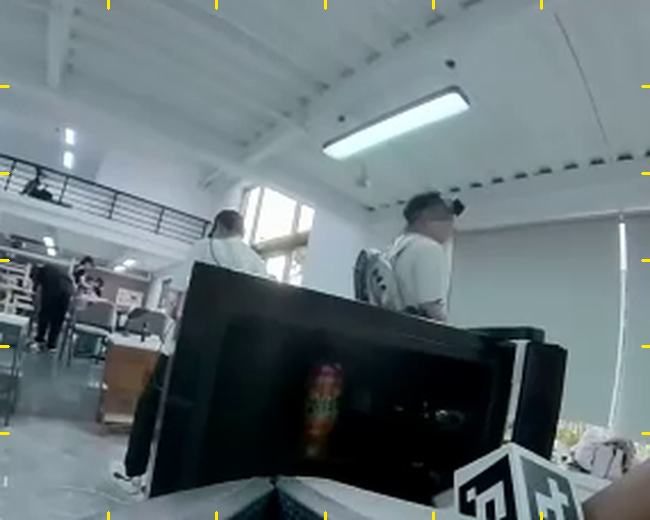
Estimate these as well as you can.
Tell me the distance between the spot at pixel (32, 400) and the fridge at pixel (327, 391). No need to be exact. 10 ft.
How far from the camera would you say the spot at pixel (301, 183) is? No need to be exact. 13 ft.
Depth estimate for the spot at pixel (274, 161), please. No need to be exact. 12 ft.
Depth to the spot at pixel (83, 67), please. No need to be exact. 8 ft.
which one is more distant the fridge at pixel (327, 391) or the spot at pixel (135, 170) The spot at pixel (135, 170).
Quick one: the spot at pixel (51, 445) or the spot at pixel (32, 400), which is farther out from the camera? The spot at pixel (32, 400).
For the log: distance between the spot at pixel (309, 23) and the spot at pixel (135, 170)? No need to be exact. 10 ft.
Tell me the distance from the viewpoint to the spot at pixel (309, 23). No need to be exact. 6 ft.
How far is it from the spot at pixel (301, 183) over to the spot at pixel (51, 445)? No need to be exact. 11 ft.
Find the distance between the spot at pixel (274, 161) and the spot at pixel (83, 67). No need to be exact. 7 ft.
